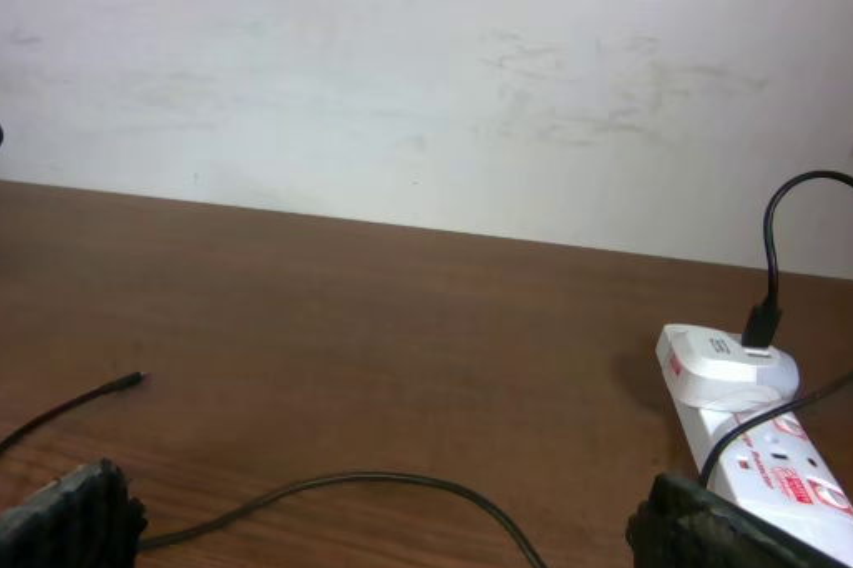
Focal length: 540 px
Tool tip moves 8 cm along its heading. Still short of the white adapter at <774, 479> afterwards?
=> yes
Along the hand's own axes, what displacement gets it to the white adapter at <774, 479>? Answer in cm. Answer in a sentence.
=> It's 20.4 cm to the right, 13.6 cm down and 15.0 cm forward in the gripper's frame.
